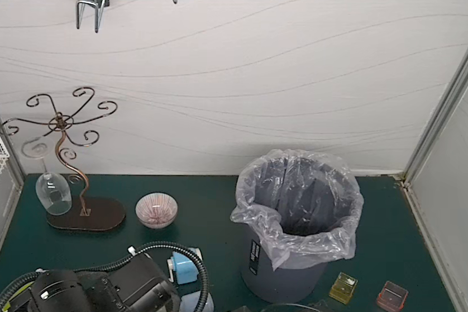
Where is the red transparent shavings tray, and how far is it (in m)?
(392, 298), 0.975 m
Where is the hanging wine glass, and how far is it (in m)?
(53, 192), 0.914 m
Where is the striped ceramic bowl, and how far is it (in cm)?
(156, 210), 113.5 cm
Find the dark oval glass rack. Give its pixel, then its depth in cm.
(105, 215), 113.3 cm
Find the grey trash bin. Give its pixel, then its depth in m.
(295, 285), 0.984 m
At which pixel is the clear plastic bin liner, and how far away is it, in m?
(300, 206), 0.973 m
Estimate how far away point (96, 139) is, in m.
0.843
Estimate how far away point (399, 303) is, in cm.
94.3
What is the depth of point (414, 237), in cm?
112.4
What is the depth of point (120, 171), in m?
1.236
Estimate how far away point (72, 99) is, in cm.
95.4
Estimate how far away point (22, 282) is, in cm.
42.5
